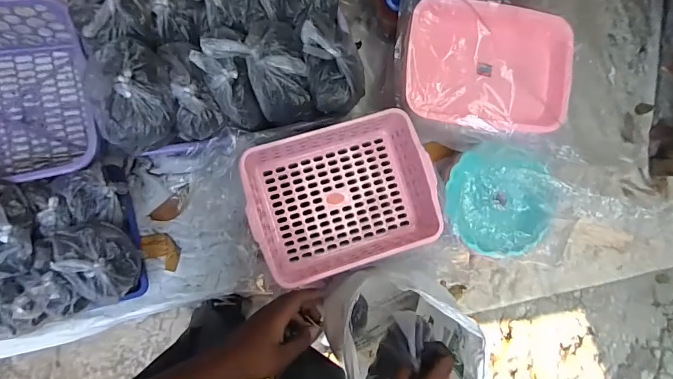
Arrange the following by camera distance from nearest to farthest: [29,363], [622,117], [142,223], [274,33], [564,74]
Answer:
[274,33]
[564,74]
[142,223]
[29,363]
[622,117]

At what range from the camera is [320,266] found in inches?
29.44

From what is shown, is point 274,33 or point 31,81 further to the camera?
point 31,81

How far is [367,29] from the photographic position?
0.90 metres

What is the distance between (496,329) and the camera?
4.493 feet

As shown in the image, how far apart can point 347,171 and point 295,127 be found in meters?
0.12

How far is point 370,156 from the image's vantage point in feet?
2.55

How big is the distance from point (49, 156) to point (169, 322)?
607mm

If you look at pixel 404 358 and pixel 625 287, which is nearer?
pixel 404 358

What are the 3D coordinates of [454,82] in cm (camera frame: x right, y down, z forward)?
(20.6, -18.7, 72.3)

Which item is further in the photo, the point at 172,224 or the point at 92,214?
the point at 172,224

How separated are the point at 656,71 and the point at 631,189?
1.394 feet

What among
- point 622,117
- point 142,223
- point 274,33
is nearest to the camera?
point 274,33

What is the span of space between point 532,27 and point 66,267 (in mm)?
895

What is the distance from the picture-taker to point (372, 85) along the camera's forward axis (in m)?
0.92

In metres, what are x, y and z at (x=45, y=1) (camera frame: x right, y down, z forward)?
(-0.509, -0.328, 0.727)

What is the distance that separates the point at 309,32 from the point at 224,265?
490 millimetres

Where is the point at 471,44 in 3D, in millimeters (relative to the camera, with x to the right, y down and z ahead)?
(233, -249, 712)

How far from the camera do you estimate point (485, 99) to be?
2.377 feet

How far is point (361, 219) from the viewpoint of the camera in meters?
0.76

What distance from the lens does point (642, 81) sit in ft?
4.78

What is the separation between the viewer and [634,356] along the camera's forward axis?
1.44 m

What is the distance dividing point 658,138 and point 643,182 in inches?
6.63
